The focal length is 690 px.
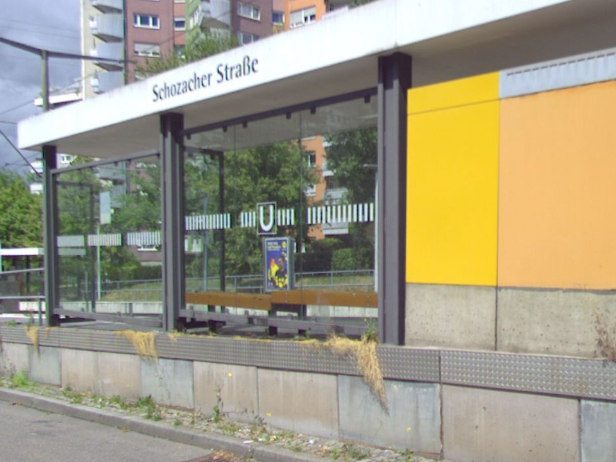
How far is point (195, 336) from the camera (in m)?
8.13

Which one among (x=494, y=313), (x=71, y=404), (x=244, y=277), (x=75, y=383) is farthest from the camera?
(x=244, y=277)

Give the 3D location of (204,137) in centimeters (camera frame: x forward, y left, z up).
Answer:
(1015, 141, 126)

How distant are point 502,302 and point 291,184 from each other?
34615 millimetres

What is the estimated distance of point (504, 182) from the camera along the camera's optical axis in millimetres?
4952

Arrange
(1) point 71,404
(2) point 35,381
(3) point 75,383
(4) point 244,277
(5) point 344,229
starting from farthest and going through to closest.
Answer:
(5) point 344,229, (4) point 244,277, (2) point 35,381, (3) point 75,383, (1) point 71,404

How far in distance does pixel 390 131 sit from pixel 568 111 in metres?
1.64

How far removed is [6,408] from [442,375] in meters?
7.02

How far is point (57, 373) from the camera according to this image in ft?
35.0

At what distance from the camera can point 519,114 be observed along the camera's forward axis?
489 cm

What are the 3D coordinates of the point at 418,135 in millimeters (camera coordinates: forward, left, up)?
(5566, -899, 747)

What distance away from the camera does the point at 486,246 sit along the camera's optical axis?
16.6 feet

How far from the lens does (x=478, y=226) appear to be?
512cm

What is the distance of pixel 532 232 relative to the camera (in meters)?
4.77

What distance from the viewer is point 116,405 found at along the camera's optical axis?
29.3 ft

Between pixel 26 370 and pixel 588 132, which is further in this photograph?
pixel 26 370

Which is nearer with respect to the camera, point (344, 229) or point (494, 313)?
point (494, 313)

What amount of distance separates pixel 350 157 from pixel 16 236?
3583 centimetres

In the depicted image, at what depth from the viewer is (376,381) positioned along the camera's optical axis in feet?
18.9

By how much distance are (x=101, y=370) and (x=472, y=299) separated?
20.1 ft

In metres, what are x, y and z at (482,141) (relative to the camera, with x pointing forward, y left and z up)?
(5.11, -1.31, 0.66)

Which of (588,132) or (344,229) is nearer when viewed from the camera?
(588,132)

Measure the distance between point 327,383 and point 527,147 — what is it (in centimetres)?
279
